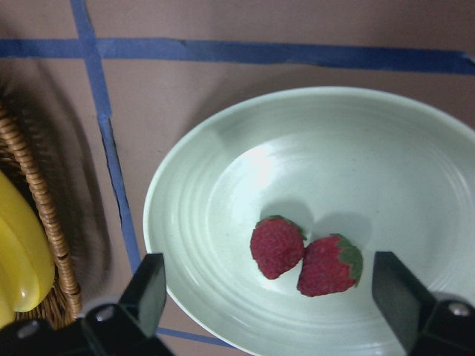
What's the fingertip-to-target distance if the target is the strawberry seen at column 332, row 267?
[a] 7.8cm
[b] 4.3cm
[b]
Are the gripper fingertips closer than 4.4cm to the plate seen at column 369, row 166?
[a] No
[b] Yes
[a]
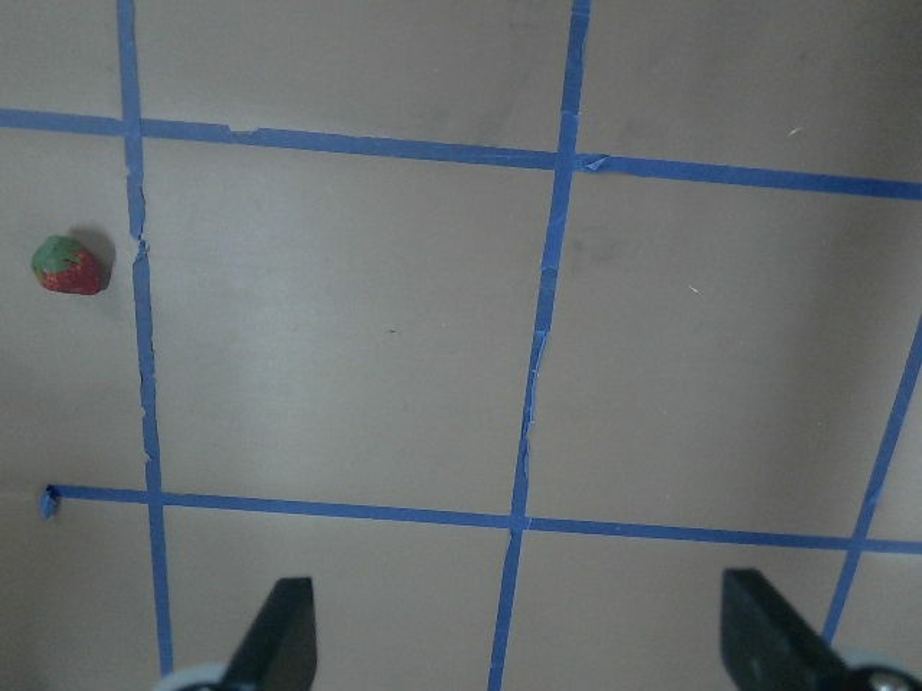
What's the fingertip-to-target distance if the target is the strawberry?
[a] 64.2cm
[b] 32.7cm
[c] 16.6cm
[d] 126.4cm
[b]
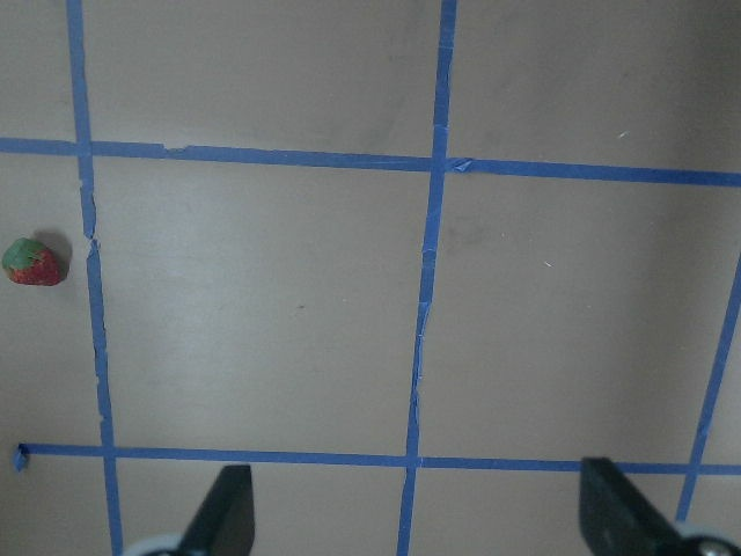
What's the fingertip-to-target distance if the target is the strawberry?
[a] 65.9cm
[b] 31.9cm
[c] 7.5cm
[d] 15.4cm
[b]
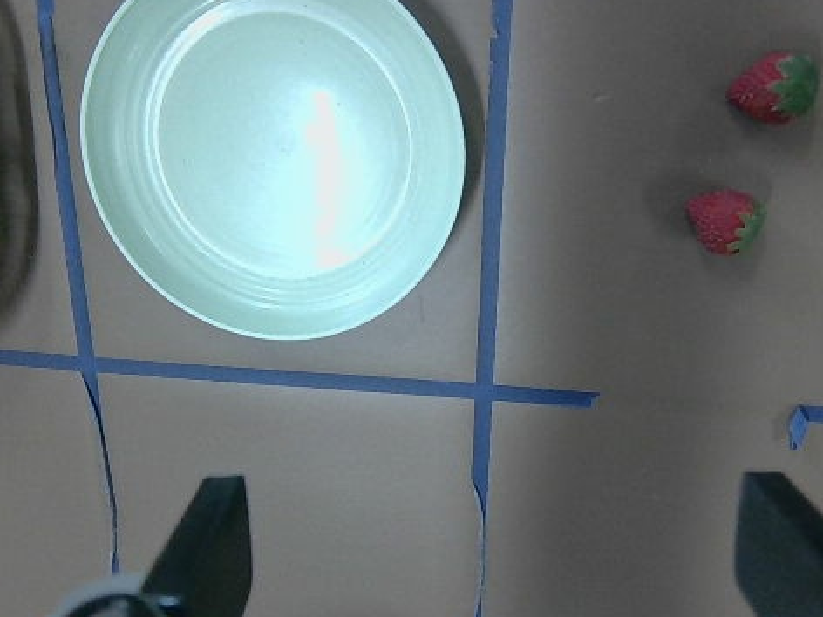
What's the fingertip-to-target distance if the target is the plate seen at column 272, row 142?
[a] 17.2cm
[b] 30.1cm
[b]
